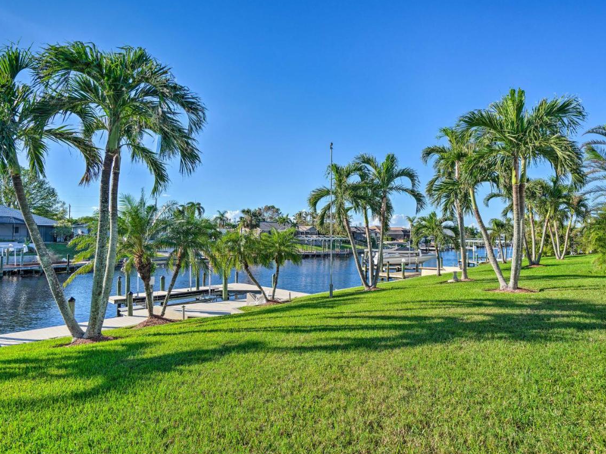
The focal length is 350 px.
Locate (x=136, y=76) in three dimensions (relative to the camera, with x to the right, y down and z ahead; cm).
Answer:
(-427, -388, 896)

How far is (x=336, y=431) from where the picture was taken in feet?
11.3

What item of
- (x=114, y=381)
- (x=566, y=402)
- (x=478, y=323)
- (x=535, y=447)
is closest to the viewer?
(x=535, y=447)

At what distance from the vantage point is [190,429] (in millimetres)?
3617

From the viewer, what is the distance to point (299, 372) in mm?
5058

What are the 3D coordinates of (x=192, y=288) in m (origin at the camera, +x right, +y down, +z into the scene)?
(-9.34, 5.19, 29.36)

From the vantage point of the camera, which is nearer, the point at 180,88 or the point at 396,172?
the point at 180,88

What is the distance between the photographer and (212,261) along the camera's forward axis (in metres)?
19.6

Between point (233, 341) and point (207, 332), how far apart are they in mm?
1823

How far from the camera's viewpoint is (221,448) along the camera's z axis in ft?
10.7

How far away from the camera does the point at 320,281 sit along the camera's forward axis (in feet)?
124

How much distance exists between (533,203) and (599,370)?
2599 cm

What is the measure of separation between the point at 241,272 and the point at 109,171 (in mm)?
44496

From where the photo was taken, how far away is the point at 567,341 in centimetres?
565

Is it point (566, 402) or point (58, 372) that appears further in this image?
point (58, 372)

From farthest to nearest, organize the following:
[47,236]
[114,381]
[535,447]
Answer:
[47,236], [114,381], [535,447]

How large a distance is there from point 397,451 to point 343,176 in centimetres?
1464

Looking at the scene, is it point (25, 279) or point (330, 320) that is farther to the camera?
point (25, 279)

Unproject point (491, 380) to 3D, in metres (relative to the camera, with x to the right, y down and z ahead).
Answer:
(2.41, 1.96, 4.38)

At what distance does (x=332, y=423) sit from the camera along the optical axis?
362 cm

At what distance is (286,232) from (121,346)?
1588 centimetres

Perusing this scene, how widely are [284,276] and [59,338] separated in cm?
3149

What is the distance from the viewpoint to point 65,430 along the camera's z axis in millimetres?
3712
